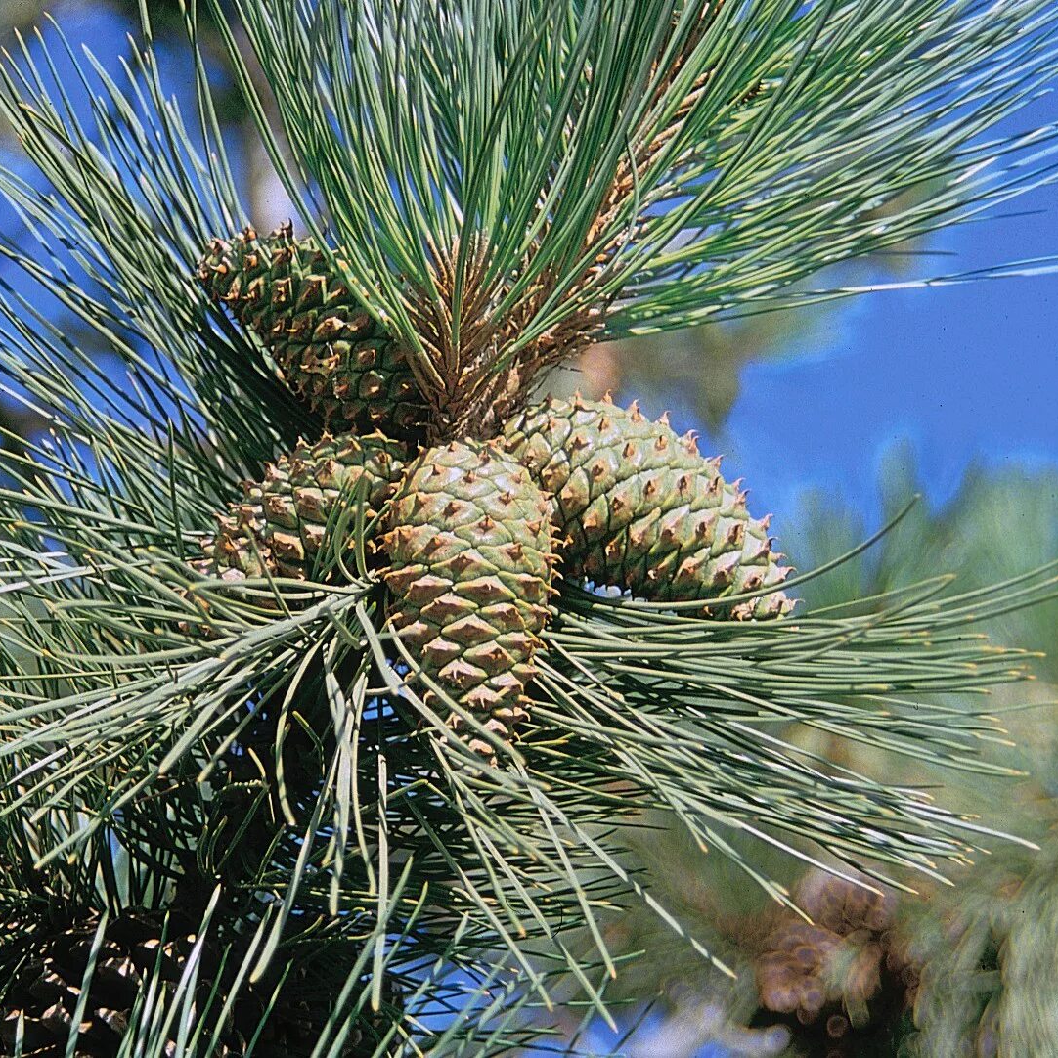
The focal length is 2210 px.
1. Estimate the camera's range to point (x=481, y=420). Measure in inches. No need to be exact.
About 26 in
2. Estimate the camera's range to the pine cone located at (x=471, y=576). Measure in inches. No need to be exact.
About 24 in
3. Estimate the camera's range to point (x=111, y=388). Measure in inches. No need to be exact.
About 29 in
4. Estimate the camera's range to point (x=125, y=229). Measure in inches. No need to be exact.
About 28 in
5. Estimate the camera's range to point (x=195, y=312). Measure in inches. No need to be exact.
About 28 in
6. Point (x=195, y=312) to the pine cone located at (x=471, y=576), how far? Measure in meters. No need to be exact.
About 0.16 m
